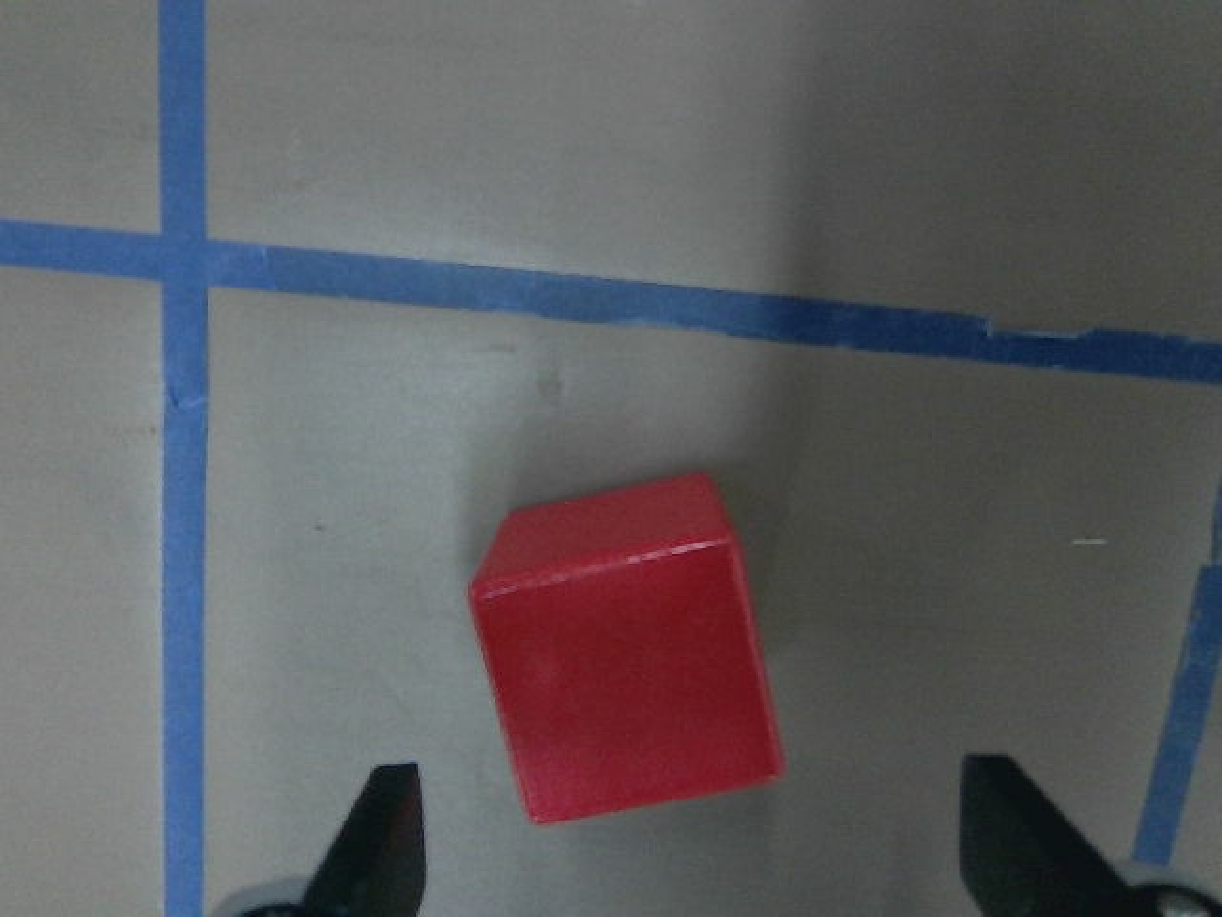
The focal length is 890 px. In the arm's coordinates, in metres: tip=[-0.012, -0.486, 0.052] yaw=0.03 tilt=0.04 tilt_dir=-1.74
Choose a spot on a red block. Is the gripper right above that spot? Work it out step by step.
Red block: pixel (629, 652)
Going straight down, the gripper lands at: (684, 777)
Error right in the image ≈ -0.010 m
Error up in the image ≈ 0.024 m
Image right, in the arm's axes = (cos(yaw), sin(yaw)) = (cos(0.03), sin(0.03)) = (1.000, 0.030)
Image up, in the arm's axes = (-sin(yaw), cos(yaw)) = (-0.030, 1.000)
Move = error right × image right + error up × image up = -0.010 × (1.000, 0.030) + 0.024 × (-0.030, 1.000) = (-0.011, 0.024) m
Goal = tip + move = (-0.012, -0.486) + (-0.011, 0.024) = (-0.023, -0.462) m
Distance to move = √((-0.011)² + 0.024²) = 0.026 m
Lined up (within 0.02 m)? 0.026 ≥ 0.02, so no
